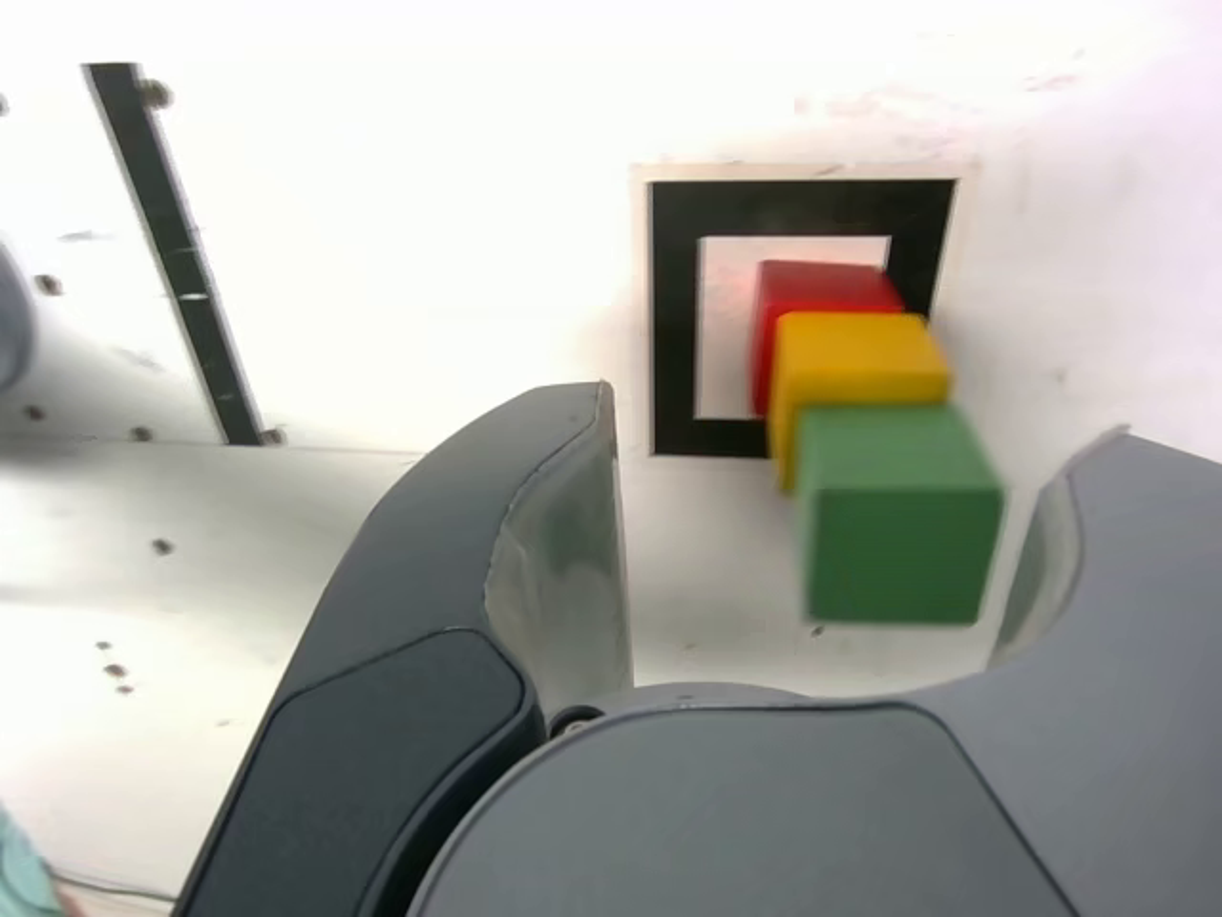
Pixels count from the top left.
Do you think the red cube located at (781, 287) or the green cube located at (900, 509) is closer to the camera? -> green cube
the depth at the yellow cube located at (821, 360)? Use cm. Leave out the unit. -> 19.2
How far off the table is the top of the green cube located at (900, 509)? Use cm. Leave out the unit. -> 12.3
